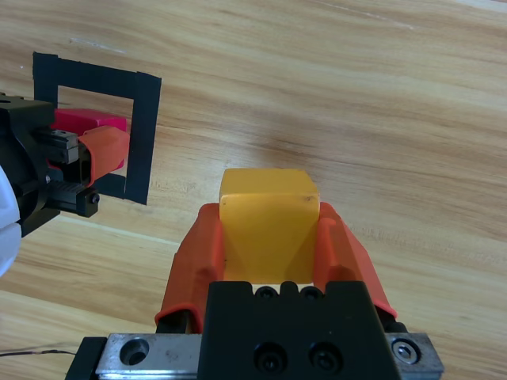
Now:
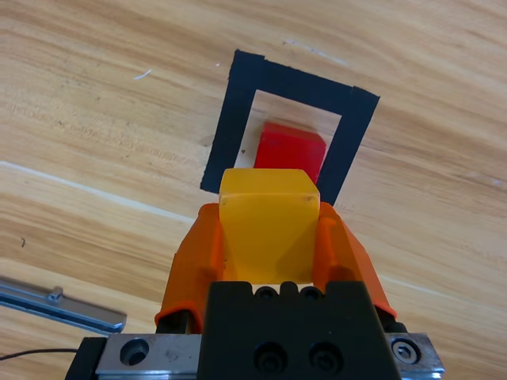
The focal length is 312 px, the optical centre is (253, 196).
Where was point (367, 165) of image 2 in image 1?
[168, 143]
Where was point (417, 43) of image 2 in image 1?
[180, 27]
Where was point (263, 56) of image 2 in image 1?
[56, 55]
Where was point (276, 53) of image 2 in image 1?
[66, 51]
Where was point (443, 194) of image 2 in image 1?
[244, 163]
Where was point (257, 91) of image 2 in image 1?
[59, 86]
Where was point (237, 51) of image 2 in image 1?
[34, 53]
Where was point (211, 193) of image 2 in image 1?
hidden
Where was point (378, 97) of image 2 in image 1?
[160, 79]
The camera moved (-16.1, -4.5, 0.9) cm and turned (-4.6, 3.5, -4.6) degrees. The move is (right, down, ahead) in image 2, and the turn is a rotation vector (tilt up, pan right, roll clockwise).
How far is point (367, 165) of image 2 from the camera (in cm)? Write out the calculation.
Match in image 1: (168, 143)
Lens distortion: small
Without the rotation = (168, 143) rotated by (4.6, -3.5, 4.6) degrees = (151, 108)
Shift in x = 151 - 367 = -216 px
Pixels from centre = 151 - 253 = -102 px
Depth = (focal length * move right - pixels from centre * move ahead) / shift = (312 * (-16.1) - (-102) * 0.9) / (-216) = (-5023.2 - (-91.8)) / (-216) = -4931.4 / (-216) = 22.8 cm
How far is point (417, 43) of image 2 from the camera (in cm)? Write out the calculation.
Match in image 1: (180, 27)
Lens distortion: small
Without the rotation = (180, 27) rotated by (4.6, -3.5, 4.6) degrees = (171, -17)
Shift in x = 171 - 417 = -246 px
Pixels from centre = 171 - 253 = -82 px
Depth = (focal length * move right - pixels from centre * move ahead) / shift = (312 * (-16.1) - (-82) * 0.9) / (-246) = (-5023.2 - (-73.8)) / (-246) = -4949.4 / (-246) = 20.1 cm
